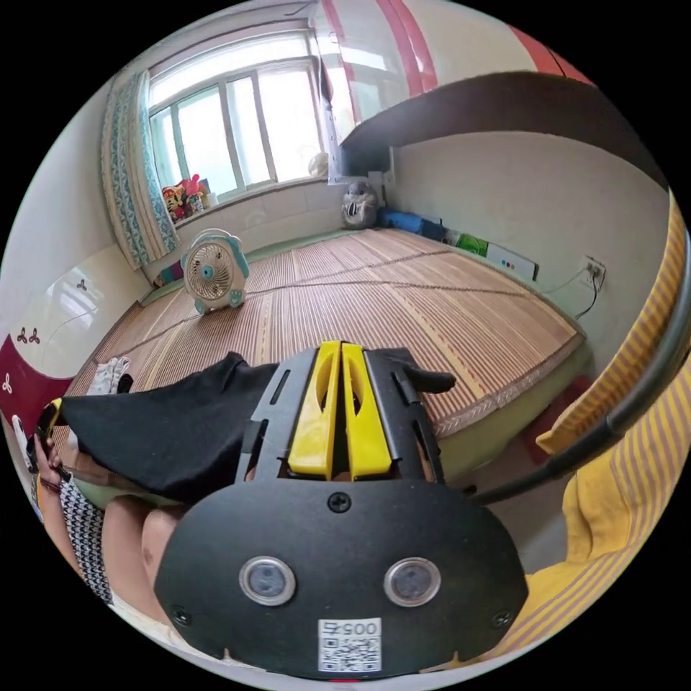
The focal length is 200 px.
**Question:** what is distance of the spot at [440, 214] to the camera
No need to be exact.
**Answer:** Approximately 126cm.

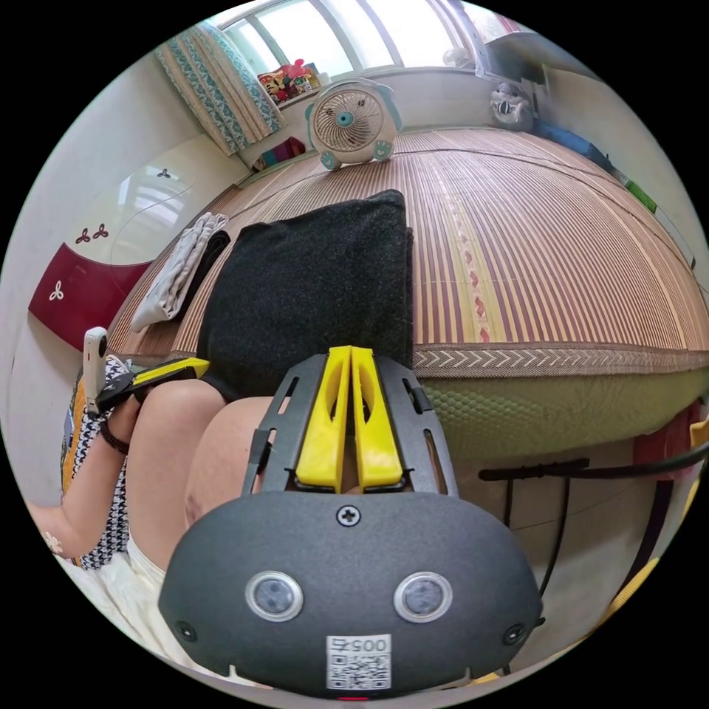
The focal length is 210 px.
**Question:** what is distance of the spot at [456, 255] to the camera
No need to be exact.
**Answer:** Approximately 25cm.

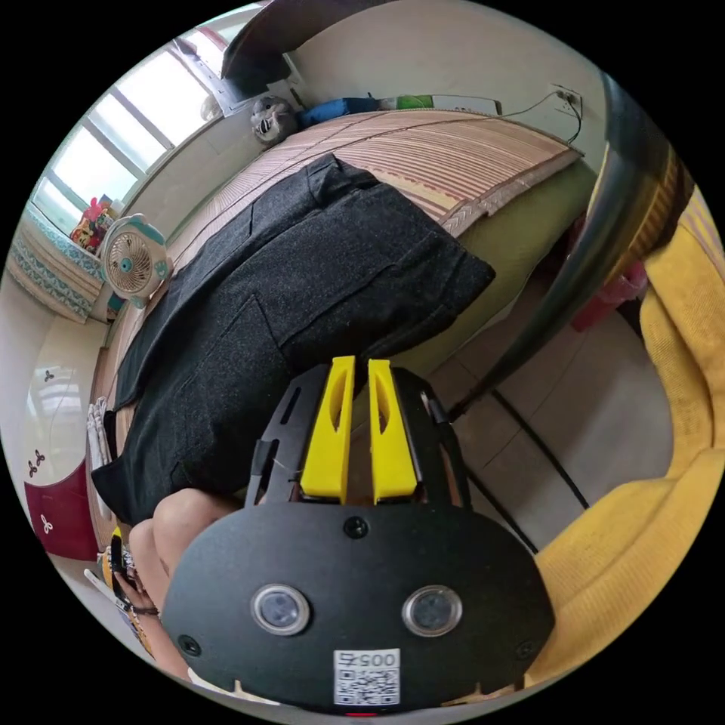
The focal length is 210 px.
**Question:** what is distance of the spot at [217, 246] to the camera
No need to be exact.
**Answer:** Approximately 39cm.

